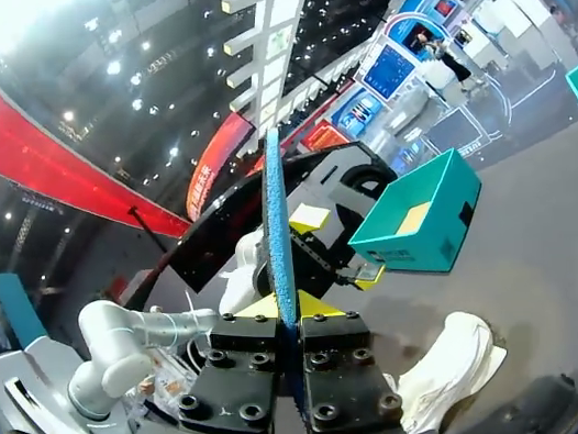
Q: More than 12ft between the camera and the spot at pixel (329, 168)? Write 1 for yes and 0 for no.
A: 0
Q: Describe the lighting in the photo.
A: The scene is lit by bright overhead lights, with strong glare in the top left corner.
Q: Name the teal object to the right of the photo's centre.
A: An open box or bin
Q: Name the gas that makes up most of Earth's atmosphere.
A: Nitrogen
Q: Depth to the spot at pixel (257, 122), please. Report lengths in feet.
A: 22.9ft
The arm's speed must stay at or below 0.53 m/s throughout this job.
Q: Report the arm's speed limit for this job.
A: The arm's speed limit is 0.53 m/s.
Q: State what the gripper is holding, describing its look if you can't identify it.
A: It appears to be holding a thin, textured blue strip-like object with a dark edge, seen edge-on between its jaws.
